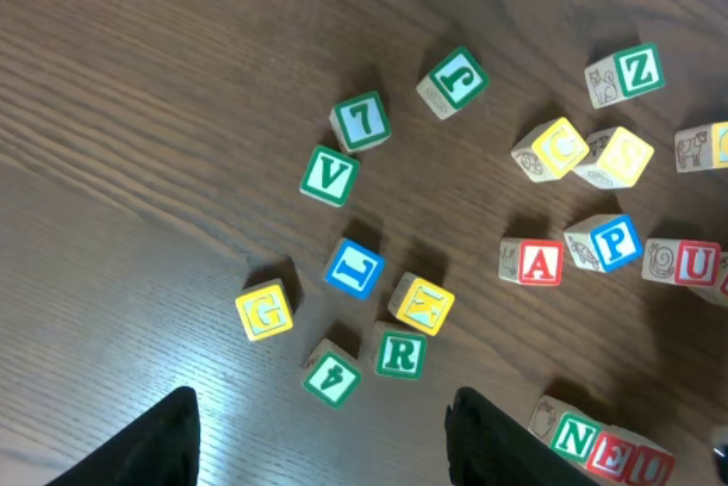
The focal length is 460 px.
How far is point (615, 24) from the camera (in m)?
0.319
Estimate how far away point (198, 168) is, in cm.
31.1
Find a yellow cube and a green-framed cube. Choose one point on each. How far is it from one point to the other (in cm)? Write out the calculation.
Yellow cube: pixel (420, 303), depth ≈ 29.5 cm
Green-framed cube: pixel (333, 168), depth ≈ 28.6 cm
Gap in the image plane ≈ 10.2 cm
Depth gap = 29.5 - 28.6 = 0.9 cm
Total distance = √(gap in the image plane² + depth gap²) = √(10.2² + 0.9²) = 10.2 cm
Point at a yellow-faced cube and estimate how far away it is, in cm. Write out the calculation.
Pixel: (262, 301)
Edges: (256, 285), (272, 334)
Size in pixels = √((272 - 256)² + (334 - 285)²) = 52 px
Actual size ≈ 3.3 cm
Depth = focal length · actual size / size in pixels = 460 · 3.3 / 52 = 29.2 cm
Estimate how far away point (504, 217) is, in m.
0.325
